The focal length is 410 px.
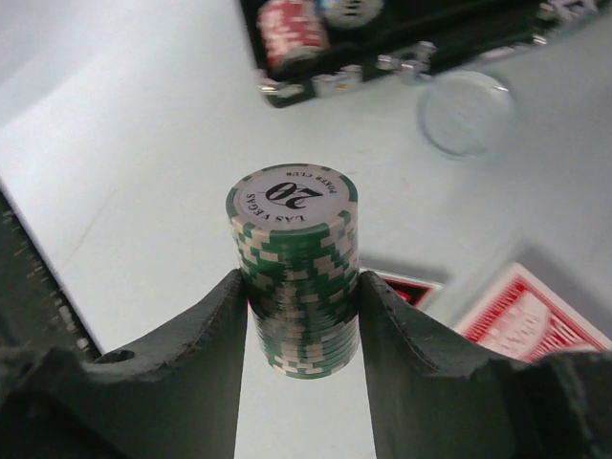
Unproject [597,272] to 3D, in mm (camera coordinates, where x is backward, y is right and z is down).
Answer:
(-259, 184, 27)

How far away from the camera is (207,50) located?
325 millimetres

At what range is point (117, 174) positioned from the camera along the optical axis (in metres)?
0.318

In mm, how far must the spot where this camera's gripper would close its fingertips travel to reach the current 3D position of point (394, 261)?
142

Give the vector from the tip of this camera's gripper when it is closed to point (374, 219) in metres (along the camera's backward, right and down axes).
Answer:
(-0.135, 0.048, -0.025)

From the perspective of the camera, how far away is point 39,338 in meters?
0.300

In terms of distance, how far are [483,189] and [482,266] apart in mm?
51

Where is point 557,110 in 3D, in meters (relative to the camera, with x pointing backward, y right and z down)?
(-0.279, 0.172, -0.081)

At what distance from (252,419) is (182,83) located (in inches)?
10.02

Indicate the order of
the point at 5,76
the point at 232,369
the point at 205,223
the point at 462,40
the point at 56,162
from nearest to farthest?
the point at 232,369, the point at 462,40, the point at 205,223, the point at 56,162, the point at 5,76

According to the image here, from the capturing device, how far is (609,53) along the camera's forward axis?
0.281 meters

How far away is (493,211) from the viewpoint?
273 mm

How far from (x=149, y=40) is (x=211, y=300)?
0.988ft

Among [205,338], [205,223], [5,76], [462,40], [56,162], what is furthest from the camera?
[5,76]

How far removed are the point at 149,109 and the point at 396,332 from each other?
0.300m

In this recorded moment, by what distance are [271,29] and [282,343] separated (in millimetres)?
214

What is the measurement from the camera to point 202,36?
0.328 m

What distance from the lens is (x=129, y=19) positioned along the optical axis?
34.1 cm

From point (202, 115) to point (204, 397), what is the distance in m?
0.270

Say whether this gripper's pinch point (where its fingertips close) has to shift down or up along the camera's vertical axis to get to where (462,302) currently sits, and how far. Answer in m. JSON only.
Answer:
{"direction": "down", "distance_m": 0.029}

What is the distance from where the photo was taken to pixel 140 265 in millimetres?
303

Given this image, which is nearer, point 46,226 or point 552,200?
point 552,200

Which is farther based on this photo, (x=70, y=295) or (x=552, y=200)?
(x=70, y=295)

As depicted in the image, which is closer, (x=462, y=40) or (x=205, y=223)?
(x=462, y=40)

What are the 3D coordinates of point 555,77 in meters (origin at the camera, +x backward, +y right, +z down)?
(-0.283, 0.173, -0.105)

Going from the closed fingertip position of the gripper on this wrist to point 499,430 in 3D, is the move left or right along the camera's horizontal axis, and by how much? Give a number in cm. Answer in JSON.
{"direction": "right", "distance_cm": 2.4}

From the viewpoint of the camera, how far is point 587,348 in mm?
235
